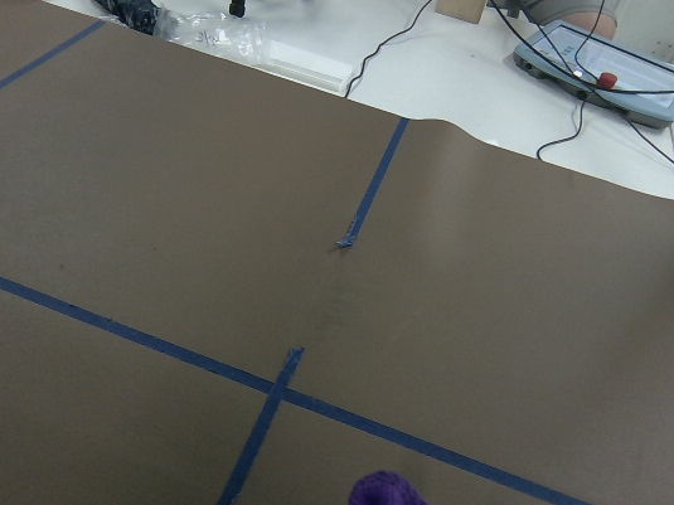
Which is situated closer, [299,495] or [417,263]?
[299,495]

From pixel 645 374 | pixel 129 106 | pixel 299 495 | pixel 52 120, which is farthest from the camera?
pixel 129 106

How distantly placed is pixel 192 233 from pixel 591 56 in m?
0.90

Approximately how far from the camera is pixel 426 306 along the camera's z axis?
1.613ft

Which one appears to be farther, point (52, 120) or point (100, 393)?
point (52, 120)

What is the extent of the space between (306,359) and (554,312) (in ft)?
0.74

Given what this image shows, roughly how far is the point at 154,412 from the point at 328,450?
0.387 feet

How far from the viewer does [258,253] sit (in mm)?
503

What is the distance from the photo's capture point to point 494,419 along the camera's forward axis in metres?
0.42

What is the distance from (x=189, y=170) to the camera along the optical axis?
56.4 cm

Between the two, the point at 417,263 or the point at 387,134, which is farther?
the point at 387,134

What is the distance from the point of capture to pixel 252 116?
2.119 feet

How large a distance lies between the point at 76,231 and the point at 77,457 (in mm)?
201

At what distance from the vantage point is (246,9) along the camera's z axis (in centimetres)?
105.9

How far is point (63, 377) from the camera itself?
0.39m

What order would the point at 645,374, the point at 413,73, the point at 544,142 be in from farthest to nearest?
1. the point at 413,73
2. the point at 544,142
3. the point at 645,374

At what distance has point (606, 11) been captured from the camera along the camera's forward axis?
127.4 centimetres

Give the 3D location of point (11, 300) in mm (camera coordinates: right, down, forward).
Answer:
(-239, 35, 430)

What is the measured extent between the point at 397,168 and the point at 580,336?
24.8cm

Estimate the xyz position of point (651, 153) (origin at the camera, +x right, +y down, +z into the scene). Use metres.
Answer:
(0.502, -0.159, 0.937)

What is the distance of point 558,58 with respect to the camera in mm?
1054

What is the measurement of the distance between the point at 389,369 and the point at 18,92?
0.48m

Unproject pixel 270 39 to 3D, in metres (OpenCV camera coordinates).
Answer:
(-0.113, -0.362, 0.996)
